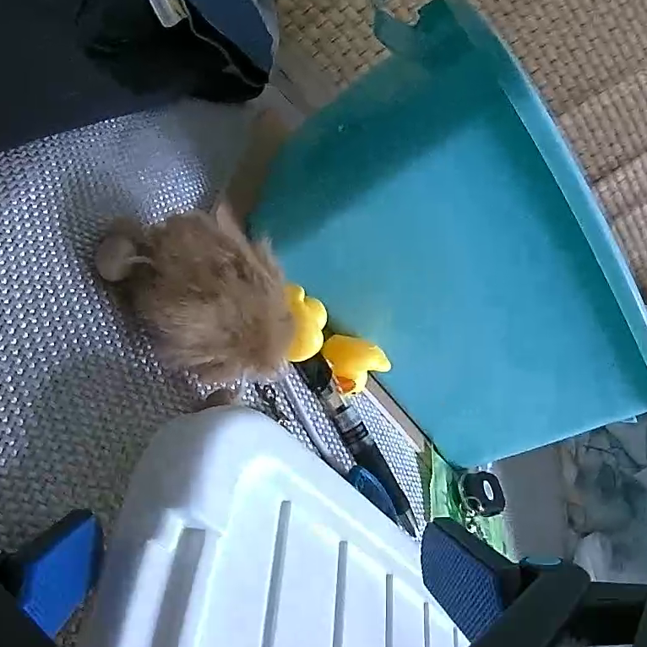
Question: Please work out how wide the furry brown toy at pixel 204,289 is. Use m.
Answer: 0.054 m.

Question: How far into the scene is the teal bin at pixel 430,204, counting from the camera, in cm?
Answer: 26.8 cm.

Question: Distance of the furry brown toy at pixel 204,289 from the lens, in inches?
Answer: 7.9 in.

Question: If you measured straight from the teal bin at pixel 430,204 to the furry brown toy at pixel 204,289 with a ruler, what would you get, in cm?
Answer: 12.4 cm.

